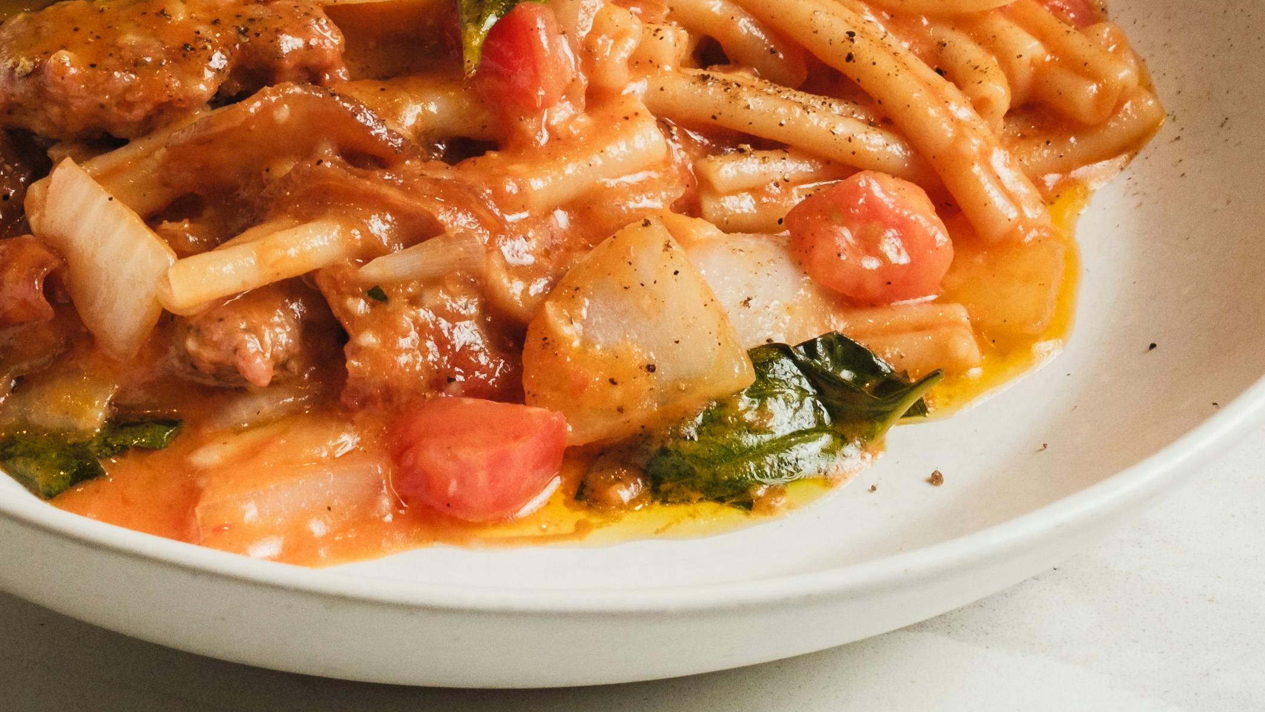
Q: From where this photo was taken, how far away is the chopped onion at [631, 338]?
1) 931 millimeters
2) 640 millimeters
A: 2
Q: Could you work out the distance between the pasta dish at [445, 151] and the spot at pixel [429, 113]?
A: 8 millimeters
Q: depth from camera for the pasta dish
1) 176 millimeters
2) 345 millimeters
3) 678 millimeters
A: 3
Q: What's the camera's distance to the spot at pixel [1128, 19]?
1) 1040 millimeters
2) 714 millimeters
3) 491 millimeters
A: 2
Q: Say how far the chopped onion at [631, 338] is from the spot at pixel [1128, 19].
1) 261 millimeters
2) 409 millimeters
3) 167 millimeters
4) 107 millimeters
A: 4
Q: What's the camera's distance to the spot at pixel [887, 332]?
1) 233 millimeters
2) 655 millimeters
3) 390 millimeters
A: 2
Q: Say the depth of the spot at pixel [1024, 142].
1) 696 millimeters
2) 1416 millimeters
A: 1
